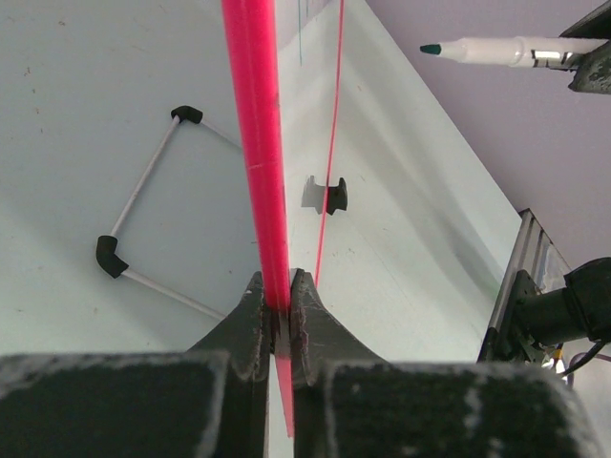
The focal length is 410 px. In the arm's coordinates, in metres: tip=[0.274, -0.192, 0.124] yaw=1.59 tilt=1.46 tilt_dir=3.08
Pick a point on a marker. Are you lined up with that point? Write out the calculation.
Marker: pixel (522, 52)
Spot straight below the gripper: (161, 357)
Gap right in the image: about 0.048 m
Gap up in the image: about 0.075 m
Image right, in the arm's axes = (cos(yaw), sin(yaw)) = (cos(1.59), sin(1.59)) = (-0.019, 1.000)
Image up, in the arm's axes = (-sin(yaw), cos(yaw)) = (-1.000, -0.019)
Move = gap right * image right + gap up * image up = 0.048 * (-0.019, 1.000) + 0.075 * (-1.000, -0.019) = (-0.076, 0.047) m
Target = tip + move = (0.274, -0.192) + (-0.076, 0.047) = (0.198, -0.145) m
Length of the move = sqrt((-0.076)^2 + 0.047^2) = 0.089 m
Lined up (within 0.02 m)? 0.089 >= 0.02, so no
